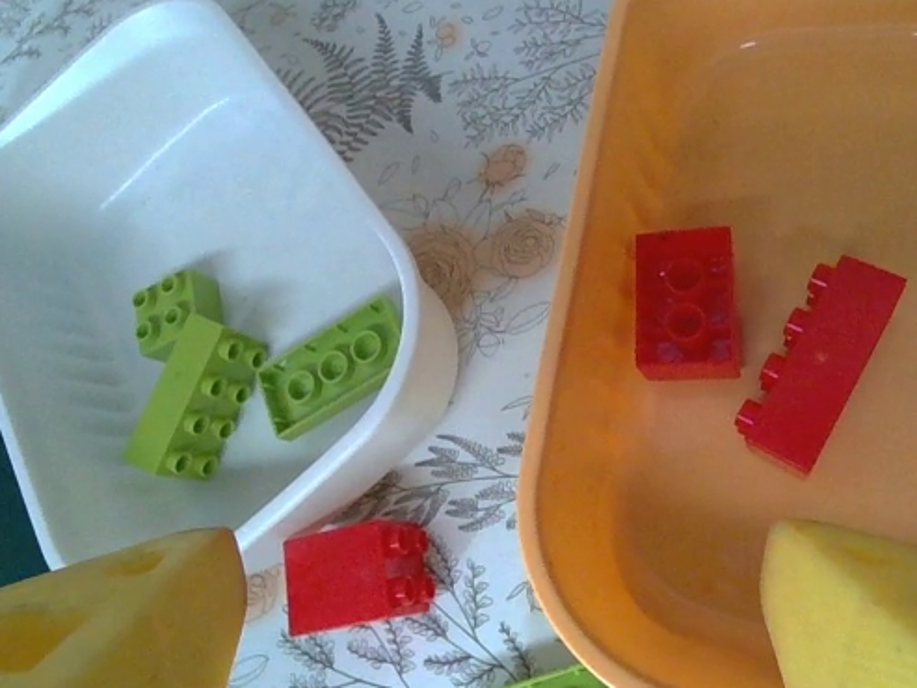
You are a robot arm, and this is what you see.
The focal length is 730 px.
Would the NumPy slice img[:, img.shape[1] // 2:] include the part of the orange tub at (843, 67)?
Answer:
Yes.
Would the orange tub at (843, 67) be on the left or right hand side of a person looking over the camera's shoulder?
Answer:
Right.
